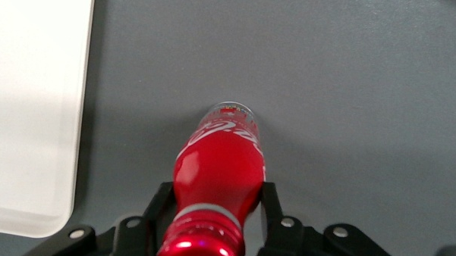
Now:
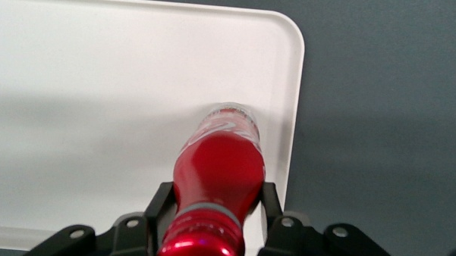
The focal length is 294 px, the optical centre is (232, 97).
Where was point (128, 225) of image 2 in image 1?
on the gripper
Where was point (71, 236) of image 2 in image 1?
on the gripper
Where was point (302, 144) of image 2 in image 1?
[101, 101]
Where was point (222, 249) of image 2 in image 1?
moved
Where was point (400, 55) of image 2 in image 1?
[208, 9]
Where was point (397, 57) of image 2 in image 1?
[204, 11]
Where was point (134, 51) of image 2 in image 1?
out of view
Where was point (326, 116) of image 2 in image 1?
[127, 71]
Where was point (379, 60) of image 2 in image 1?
[185, 13]
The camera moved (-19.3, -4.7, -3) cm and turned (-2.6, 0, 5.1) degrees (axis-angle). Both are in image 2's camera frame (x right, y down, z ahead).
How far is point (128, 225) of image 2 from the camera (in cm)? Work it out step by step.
Same point in image 1: it moves with the camera, so can't triangulate
Depth by eye ≈ 10.9 cm
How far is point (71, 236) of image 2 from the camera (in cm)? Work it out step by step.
Same point in image 1: it moves with the camera, so can't triangulate
Depth by eye ≈ 10.2 cm
